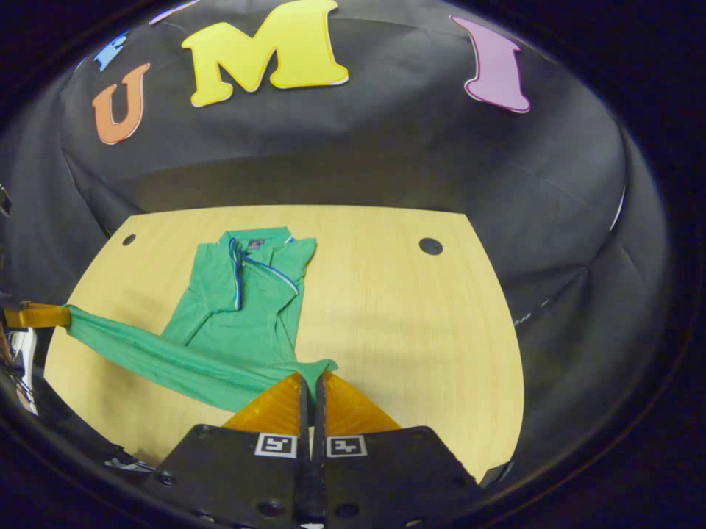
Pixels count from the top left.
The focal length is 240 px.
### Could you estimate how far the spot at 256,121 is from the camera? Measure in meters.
That's 0.369 meters.

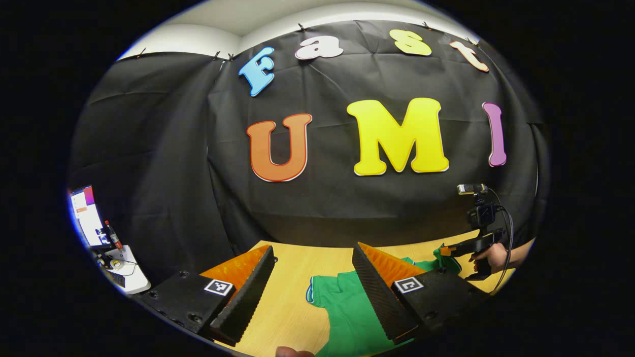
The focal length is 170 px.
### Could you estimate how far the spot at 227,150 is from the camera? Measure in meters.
That's 0.678 meters.

